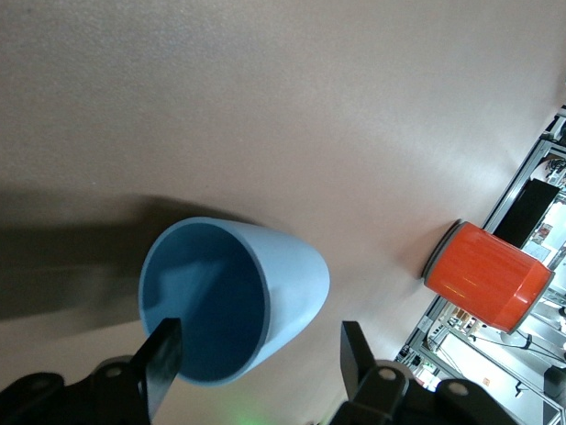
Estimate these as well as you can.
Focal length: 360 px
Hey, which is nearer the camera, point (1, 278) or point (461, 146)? Point (1, 278).
